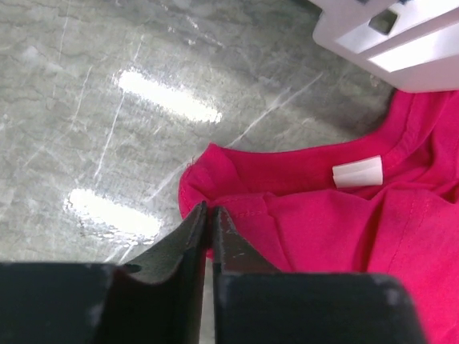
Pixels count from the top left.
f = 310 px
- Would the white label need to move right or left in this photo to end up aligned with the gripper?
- Left
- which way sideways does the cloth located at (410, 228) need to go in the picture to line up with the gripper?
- Left
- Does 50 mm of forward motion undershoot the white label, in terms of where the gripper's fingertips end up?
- No
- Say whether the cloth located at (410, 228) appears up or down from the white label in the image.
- Down
